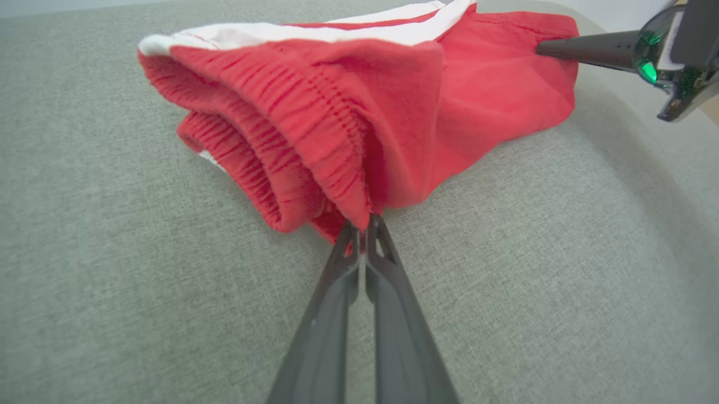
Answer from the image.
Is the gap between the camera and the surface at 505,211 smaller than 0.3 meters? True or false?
true

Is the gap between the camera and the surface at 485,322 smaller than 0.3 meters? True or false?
true

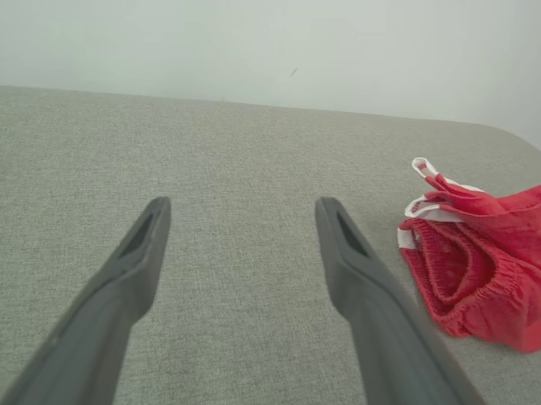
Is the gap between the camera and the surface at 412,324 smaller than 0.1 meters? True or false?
true

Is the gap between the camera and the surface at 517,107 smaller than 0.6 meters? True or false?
false

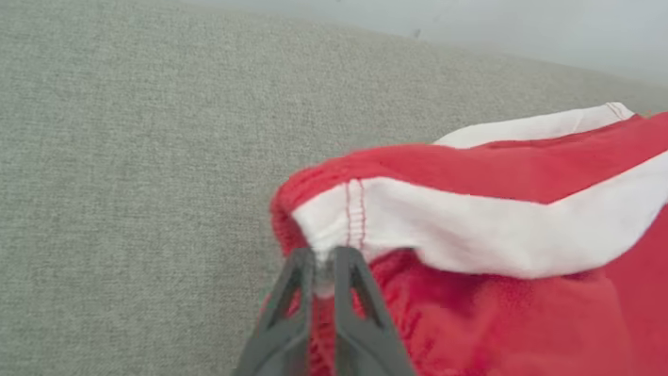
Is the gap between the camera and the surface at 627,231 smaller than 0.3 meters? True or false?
true

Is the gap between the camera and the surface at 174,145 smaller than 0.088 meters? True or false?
false

